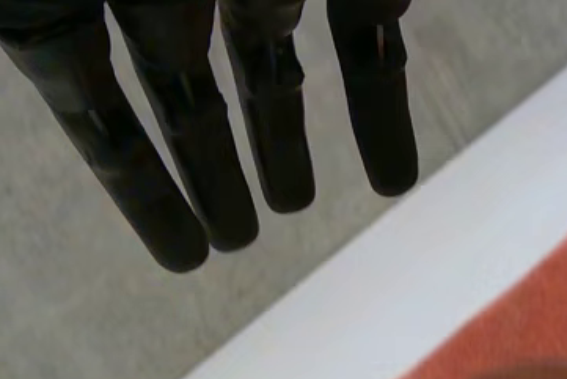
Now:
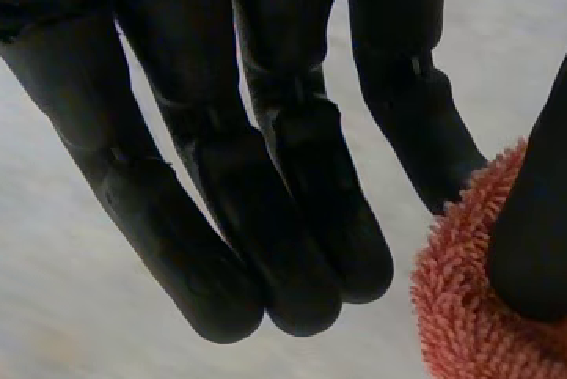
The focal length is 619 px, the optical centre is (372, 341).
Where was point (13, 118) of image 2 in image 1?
out of view
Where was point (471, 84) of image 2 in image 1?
out of view
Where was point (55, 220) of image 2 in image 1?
out of view
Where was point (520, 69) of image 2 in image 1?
out of view
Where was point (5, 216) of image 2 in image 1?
out of view
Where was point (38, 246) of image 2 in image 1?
out of view
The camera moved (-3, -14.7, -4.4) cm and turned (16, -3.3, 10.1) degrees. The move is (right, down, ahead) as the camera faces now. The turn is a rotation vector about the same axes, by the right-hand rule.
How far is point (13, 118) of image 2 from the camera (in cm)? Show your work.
In image 1: out of view, so can't triangulate
Depth: about 55.2 cm
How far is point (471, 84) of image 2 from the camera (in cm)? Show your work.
In image 1: out of view, so can't triangulate
Depth: about 72.5 cm
